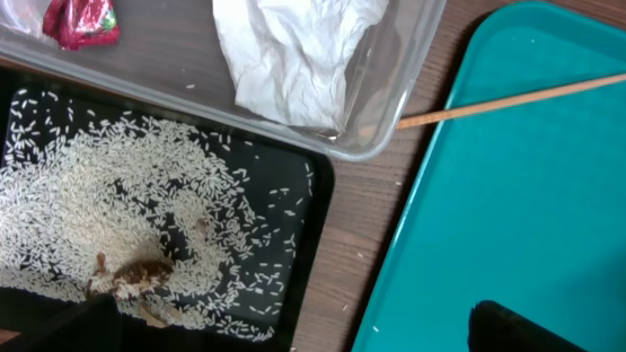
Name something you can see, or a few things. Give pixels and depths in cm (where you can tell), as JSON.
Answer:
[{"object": "rice", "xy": [82, 195], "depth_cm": 28.7}, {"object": "clear tub", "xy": [161, 94]}, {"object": "red wrapper", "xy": [79, 9], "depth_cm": 25.3}, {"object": "white napkin", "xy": [296, 42], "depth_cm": 26.4}]

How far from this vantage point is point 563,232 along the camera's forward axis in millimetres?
320

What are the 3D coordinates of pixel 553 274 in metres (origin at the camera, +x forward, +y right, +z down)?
(0.322, 0.208, 0.086)

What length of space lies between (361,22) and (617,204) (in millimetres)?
268

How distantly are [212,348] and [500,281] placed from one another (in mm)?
255

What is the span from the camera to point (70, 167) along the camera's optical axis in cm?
28.4

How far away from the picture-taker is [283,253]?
0.304m

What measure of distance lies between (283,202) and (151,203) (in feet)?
0.352

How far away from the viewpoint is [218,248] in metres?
0.299

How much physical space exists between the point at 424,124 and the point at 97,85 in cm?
26.3

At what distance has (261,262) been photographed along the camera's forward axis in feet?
0.995

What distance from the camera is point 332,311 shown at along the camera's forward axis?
1.035 ft

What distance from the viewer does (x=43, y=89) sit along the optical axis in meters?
0.276

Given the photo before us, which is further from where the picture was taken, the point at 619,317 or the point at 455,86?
the point at 619,317

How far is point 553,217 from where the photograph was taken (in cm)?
31.7

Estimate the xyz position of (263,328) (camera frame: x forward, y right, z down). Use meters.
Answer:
(0.310, -0.043, 0.132)

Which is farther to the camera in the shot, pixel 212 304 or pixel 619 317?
pixel 619 317
